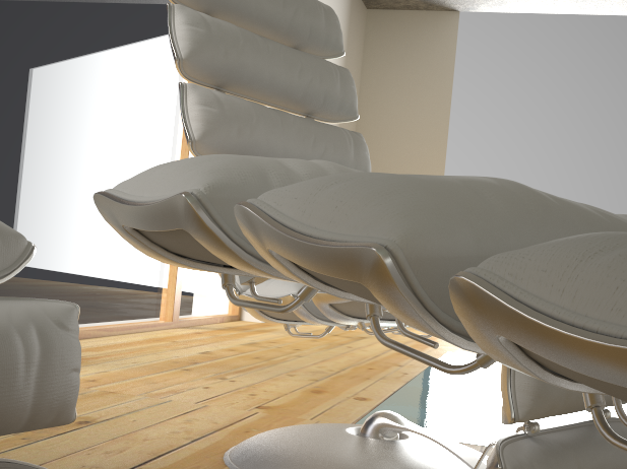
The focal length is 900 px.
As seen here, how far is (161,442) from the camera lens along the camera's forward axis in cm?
169

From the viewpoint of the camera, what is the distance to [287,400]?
235 centimetres

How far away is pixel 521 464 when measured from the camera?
3.99 feet

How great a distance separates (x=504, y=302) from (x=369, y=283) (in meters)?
0.09

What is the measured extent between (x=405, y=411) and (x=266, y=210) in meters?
1.96

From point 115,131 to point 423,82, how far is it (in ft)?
13.2

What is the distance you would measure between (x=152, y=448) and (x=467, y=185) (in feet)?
4.17

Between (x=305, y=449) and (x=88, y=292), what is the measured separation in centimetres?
210

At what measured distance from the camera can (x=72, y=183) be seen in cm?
325

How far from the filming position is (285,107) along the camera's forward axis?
1.92 meters

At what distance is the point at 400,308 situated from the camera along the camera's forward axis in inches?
16.8

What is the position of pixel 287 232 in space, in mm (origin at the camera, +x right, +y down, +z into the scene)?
(-13, -1, 457)

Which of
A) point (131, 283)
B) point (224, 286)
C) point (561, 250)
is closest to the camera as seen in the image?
point (561, 250)

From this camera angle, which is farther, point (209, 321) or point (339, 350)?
point (209, 321)

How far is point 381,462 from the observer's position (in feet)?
4.81

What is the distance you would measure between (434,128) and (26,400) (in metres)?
6.50

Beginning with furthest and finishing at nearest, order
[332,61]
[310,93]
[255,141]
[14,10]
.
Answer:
[332,61]
[14,10]
[310,93]
[255,141]

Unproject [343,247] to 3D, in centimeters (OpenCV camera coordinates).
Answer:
(1, 1, 42)

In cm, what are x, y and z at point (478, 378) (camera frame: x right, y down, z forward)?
(61, 53, 334)

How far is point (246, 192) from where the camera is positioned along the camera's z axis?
558 millimetres

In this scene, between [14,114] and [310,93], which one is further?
[14,114]

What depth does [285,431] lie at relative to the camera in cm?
164

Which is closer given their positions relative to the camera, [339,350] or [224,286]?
[224,286]
